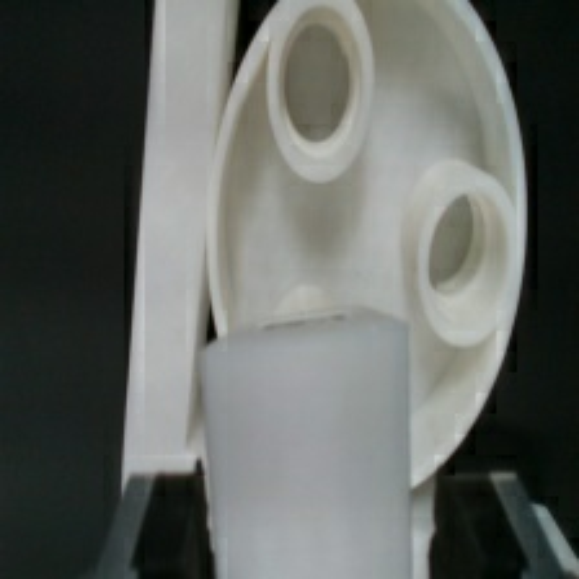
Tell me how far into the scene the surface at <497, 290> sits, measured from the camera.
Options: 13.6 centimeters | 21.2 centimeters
13.6 centimeters
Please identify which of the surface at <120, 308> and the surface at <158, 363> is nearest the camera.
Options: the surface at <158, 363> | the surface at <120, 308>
the surface at <158, 363>
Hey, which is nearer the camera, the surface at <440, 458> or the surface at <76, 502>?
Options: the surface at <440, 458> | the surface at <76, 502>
the surface at <440, 458>
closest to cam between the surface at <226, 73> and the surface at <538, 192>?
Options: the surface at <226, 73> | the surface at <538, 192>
the surface at <226, 73>
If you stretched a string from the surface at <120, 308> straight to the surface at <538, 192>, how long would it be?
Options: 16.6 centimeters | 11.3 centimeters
16.6 centimeters
